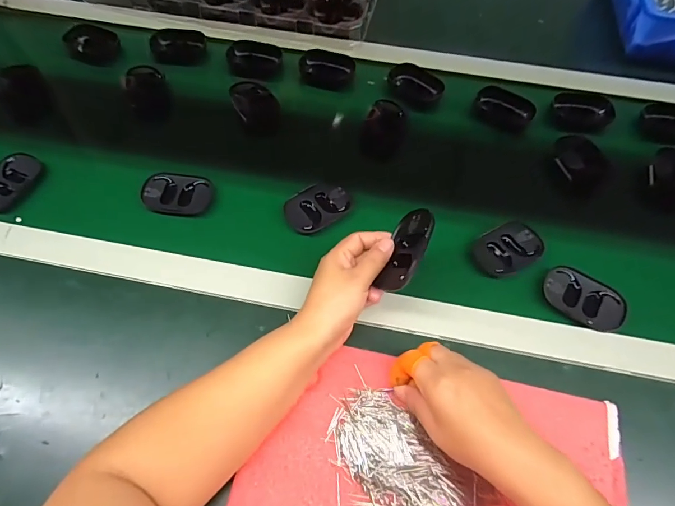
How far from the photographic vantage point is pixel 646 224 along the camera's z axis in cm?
57.1

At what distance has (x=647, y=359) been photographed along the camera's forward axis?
45.0cm

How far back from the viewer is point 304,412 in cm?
38.3

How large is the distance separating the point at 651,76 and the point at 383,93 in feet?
1.535

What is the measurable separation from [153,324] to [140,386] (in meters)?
0.065

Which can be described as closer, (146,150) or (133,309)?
(133,309)

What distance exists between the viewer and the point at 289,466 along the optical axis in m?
0.359

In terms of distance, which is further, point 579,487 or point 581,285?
point 581,285

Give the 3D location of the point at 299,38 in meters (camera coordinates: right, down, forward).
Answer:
(-0.062, -0.340, 0.649)

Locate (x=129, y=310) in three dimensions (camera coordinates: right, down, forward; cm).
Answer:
(-22.9, 6.3, 42.8)

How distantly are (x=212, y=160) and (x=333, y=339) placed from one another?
39.5 centimetres

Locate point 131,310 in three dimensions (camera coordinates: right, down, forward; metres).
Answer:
(-0.226, 0.063, 0.427)

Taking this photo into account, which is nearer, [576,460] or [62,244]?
[576,460]

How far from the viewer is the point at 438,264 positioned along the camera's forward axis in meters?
0.500

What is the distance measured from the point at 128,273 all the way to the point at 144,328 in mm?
74

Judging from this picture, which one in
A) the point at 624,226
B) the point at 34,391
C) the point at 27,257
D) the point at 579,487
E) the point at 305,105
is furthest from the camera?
the point at 305,105

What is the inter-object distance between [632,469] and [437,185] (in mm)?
415

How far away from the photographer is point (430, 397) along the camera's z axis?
0.340 metres

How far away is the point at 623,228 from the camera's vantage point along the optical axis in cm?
57.6

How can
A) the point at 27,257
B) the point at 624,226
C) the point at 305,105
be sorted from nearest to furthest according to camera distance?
1. the point at 27,257
2. the point at 624,226
3. the point at 305,105

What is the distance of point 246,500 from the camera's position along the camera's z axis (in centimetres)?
34.4

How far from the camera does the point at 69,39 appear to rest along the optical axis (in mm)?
628

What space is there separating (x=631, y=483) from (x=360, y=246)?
13.55 inches
